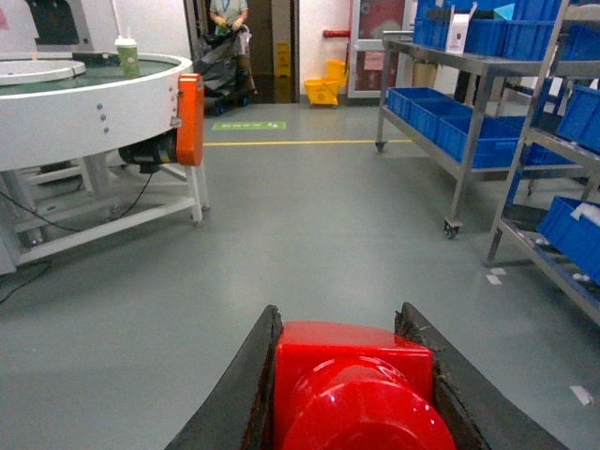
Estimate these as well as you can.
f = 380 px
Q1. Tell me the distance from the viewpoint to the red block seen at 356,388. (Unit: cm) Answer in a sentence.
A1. From the lens, the red block seen at 356,388 is about 6 cm away.

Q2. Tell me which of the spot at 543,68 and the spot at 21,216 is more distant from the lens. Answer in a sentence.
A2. Seen from the camera, of the spot at 543,68 and the spot at 21,216 the further one is the spot at 21,216.

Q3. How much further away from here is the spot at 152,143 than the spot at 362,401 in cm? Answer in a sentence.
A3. How much farther the spot at 152,143 is than the spot at 362,401 from the camera: 174 cm.

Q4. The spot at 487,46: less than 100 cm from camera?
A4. No.

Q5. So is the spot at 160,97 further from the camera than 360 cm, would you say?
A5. No.

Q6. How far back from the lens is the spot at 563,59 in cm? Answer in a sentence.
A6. From where the picture was taken, the spot at 563,59 is about 169 cm away.

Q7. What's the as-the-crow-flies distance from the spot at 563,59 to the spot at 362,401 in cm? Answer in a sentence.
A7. Between the spot at 563,59 and the spot at 362,401, the distance is 216 cm.

